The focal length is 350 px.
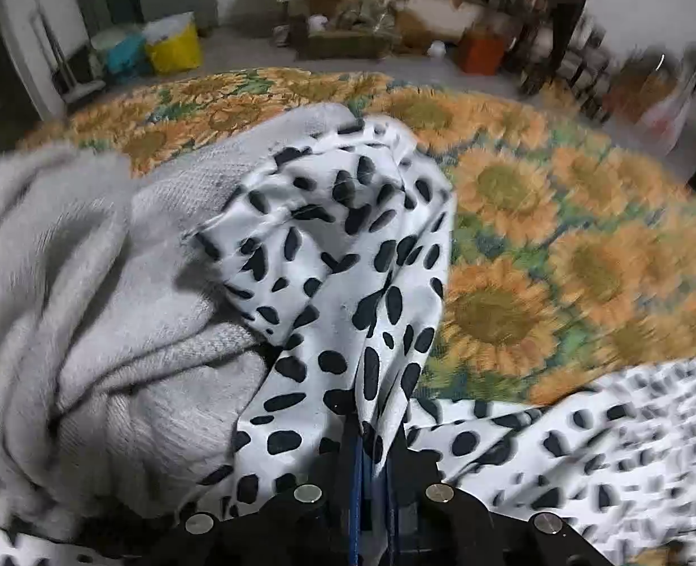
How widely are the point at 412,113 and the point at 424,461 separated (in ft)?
0.961

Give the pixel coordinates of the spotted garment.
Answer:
(354, 266)

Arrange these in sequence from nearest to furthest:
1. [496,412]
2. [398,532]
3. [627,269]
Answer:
[398,532] → [496,412] → [627,269]

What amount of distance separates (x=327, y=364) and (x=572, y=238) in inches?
8.87

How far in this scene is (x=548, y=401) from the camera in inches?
6.78

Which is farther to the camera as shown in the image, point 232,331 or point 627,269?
point 627,269

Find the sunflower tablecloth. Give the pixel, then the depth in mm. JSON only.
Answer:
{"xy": [535, 243], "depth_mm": 226}

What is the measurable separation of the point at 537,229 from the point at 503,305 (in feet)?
0.263

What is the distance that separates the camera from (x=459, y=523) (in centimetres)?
5.9

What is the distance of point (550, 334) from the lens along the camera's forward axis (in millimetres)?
193

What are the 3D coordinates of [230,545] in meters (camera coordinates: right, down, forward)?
(-0.027, 0.056, 0.057)

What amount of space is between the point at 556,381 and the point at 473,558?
0.168 metres

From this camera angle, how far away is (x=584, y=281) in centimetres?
21.6

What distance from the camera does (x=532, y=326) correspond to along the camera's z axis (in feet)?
0.639

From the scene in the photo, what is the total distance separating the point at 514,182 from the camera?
25.4cm

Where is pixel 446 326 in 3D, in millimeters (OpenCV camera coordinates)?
(55, 24, 190)

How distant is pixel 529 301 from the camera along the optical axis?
0.664ft

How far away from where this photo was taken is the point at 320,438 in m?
0.115

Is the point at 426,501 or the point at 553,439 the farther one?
the point at 553,439
